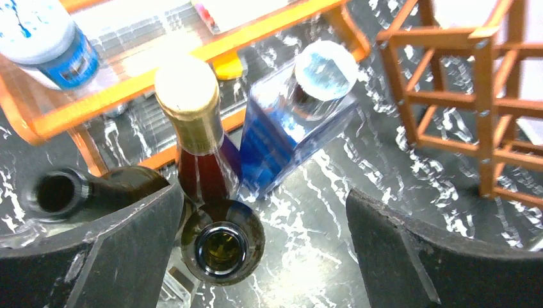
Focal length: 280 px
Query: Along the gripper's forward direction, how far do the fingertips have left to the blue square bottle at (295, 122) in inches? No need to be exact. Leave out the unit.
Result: 2
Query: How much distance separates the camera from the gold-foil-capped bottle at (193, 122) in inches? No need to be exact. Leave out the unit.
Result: 5
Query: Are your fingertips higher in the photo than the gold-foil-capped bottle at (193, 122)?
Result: no
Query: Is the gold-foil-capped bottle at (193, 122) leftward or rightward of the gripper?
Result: left
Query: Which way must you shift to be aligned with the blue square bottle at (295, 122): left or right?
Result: right
